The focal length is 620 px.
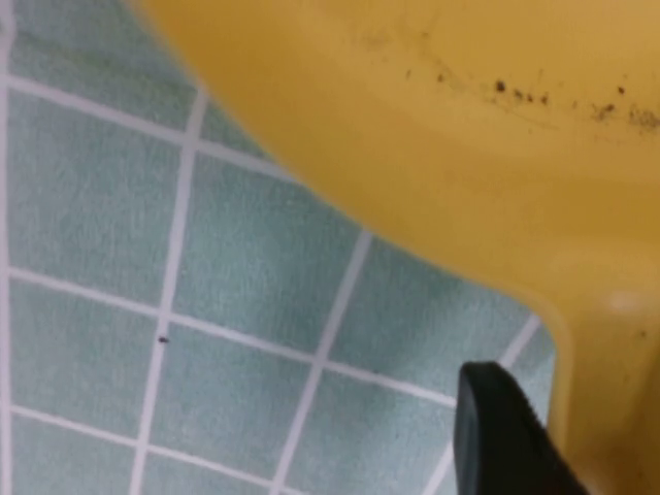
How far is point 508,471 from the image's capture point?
7.6cm

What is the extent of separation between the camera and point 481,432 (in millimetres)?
86

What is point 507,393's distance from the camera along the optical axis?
9.8cm

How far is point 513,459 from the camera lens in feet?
0.260

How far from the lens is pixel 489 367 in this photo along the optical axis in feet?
0.367
